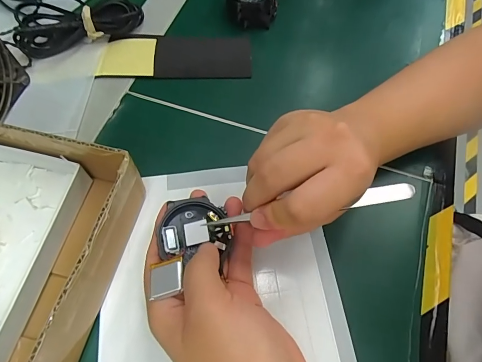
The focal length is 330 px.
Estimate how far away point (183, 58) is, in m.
0.325
